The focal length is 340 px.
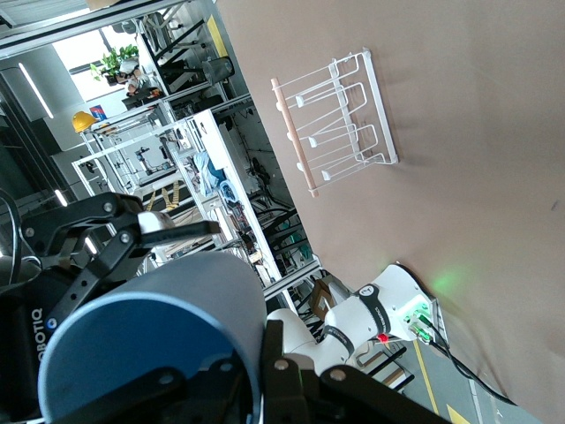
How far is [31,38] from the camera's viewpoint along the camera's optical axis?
101.3cm

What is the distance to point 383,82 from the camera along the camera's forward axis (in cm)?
64.6

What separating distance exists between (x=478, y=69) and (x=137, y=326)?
0.52 metres

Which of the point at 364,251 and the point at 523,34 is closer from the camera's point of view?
the point at 523,34

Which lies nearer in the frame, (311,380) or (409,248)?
(311,380)

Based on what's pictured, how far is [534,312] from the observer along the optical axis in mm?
563

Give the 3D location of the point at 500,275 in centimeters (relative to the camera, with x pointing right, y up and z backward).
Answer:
(38.0, -10.8, -59.5)

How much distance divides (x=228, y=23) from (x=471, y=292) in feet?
3.82

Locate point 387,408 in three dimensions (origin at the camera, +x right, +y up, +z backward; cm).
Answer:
(2.8, -5.4, -9.3)

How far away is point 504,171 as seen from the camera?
49.8 cm

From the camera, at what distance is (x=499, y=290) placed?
2.012ft

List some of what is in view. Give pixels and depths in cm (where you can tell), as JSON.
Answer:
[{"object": "light blue cup", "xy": [150, 327], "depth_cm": 17.5}, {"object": "white wire cup holder", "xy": [335, 124]}]

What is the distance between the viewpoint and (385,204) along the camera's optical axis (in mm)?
830

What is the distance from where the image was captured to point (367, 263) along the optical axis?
3.546 feet

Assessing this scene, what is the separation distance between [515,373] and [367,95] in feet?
2.08

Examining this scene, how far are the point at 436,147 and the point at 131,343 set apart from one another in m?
0.58

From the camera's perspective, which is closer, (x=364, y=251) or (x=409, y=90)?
(x=409, y=90)

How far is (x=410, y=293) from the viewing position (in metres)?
0.83
